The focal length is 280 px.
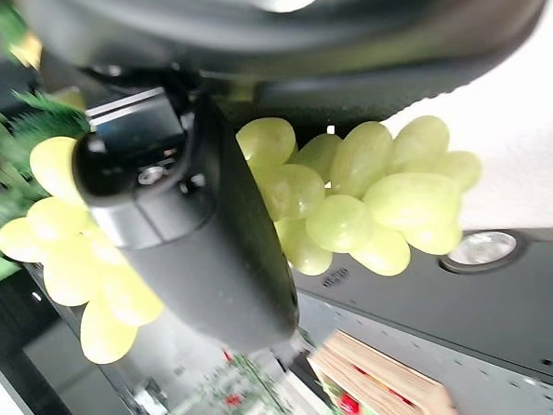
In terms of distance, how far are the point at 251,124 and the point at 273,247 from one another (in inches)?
1.75

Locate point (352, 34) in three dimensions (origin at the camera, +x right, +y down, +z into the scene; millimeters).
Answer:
(14, -31, 51)

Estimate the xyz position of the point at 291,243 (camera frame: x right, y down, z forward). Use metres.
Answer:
(0.006, 0.015, 0.114)

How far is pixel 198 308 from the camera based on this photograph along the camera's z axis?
0.233 ft

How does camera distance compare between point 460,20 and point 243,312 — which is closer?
point 460,20

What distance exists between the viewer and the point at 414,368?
627 mm

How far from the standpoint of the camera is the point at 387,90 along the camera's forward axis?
7.0cm

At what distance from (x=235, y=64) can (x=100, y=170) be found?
3.4 centimetres

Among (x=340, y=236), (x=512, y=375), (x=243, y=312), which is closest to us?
(x=243, y=312)

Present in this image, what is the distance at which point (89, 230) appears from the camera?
0.348 ft

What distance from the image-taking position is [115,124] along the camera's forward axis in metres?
0.054

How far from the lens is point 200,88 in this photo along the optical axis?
0.199 ft

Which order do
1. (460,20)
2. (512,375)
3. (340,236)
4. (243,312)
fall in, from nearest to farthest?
1. (460,20)
2. (243,312)
3. (340,236)
4. (512,375)

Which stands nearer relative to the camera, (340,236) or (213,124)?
(213,124)

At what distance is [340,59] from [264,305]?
0.066 metres

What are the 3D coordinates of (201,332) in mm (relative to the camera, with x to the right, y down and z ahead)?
(-22, 36, 80)

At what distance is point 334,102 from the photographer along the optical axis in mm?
84

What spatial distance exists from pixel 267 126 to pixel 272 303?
0.061 m

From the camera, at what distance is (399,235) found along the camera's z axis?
0.119 meters

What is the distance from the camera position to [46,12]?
43 mm

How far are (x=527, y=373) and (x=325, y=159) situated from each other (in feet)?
1.738

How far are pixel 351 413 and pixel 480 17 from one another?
918 mm
